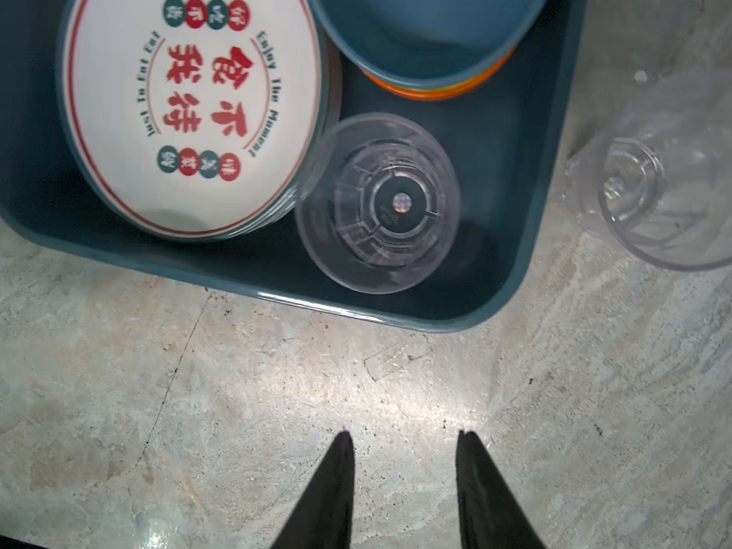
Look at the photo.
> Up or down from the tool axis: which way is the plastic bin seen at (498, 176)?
up
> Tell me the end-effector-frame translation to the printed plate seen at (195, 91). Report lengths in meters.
left 0.145 meters; up 0.071 meters; forward 0.208 meters
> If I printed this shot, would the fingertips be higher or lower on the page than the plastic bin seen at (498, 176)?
lower
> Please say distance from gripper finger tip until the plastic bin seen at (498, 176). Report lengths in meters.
0.192 meters
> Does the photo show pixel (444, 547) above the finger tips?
no
